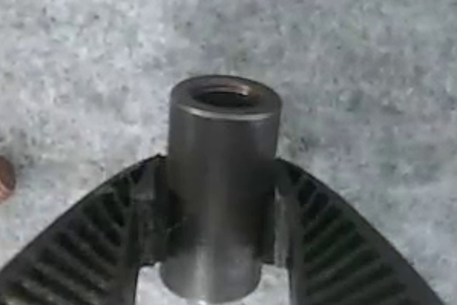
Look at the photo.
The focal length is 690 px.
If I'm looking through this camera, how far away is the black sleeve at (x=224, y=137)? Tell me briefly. Around 10.5 cm.
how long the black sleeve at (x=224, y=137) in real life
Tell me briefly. Approximately 3.8 cm.
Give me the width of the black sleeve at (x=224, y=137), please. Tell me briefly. Just about 1.7 cm.
